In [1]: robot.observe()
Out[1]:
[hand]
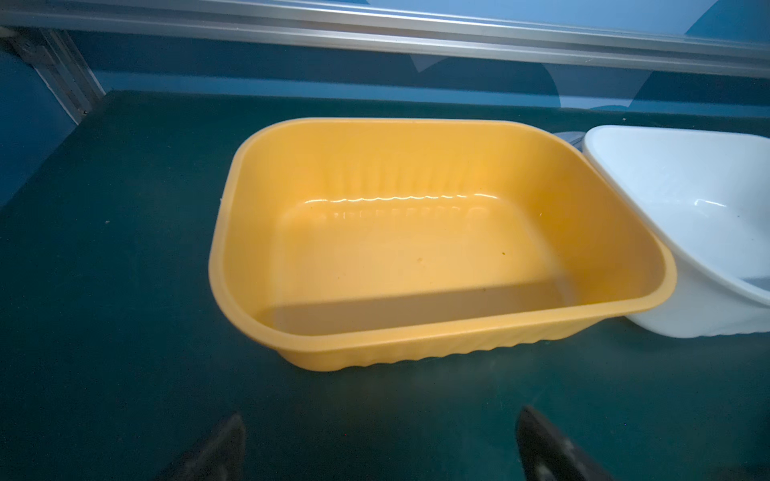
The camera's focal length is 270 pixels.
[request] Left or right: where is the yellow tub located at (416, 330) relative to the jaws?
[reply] Right.
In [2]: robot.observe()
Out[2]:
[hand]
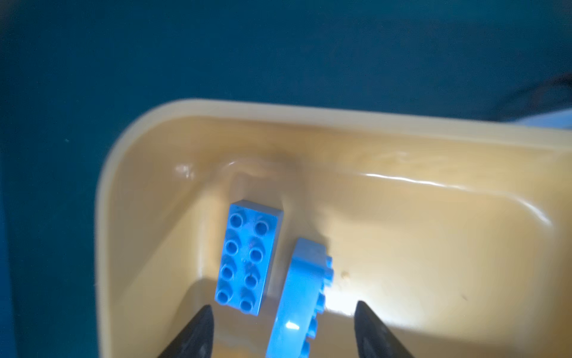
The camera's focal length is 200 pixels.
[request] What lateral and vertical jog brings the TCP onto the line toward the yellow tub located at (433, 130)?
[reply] Right 50 mm, up 76 mm.
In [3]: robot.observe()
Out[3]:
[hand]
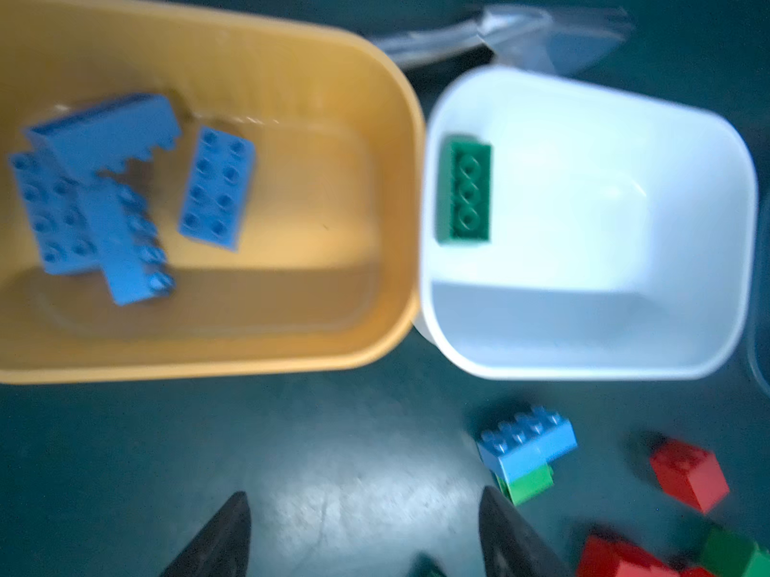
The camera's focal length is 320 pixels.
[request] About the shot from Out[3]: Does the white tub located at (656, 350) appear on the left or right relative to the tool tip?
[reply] Right.
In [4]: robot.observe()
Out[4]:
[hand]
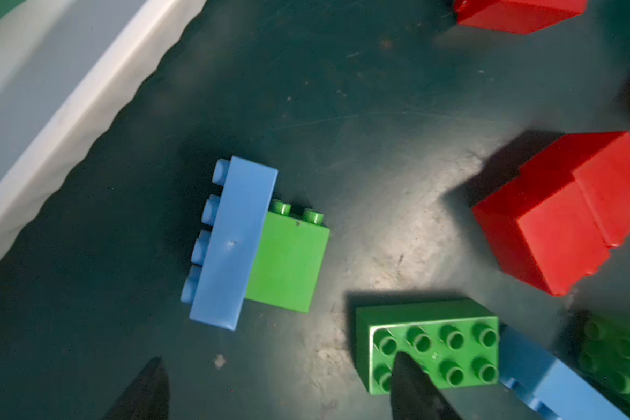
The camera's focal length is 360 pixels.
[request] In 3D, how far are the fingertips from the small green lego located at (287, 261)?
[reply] 69 mm.
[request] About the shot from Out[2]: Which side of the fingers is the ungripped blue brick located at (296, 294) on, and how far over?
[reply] Right 9 mm.
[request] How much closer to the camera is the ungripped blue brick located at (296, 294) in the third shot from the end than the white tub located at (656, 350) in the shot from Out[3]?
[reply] 148 mm.
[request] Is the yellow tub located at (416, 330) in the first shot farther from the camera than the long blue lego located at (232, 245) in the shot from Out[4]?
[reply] No.
